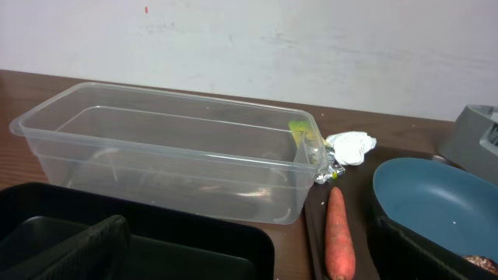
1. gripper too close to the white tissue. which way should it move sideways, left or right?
left
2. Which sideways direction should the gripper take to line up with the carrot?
right
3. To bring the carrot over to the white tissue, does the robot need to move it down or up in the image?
up
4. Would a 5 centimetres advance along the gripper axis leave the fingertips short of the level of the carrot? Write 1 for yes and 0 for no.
1
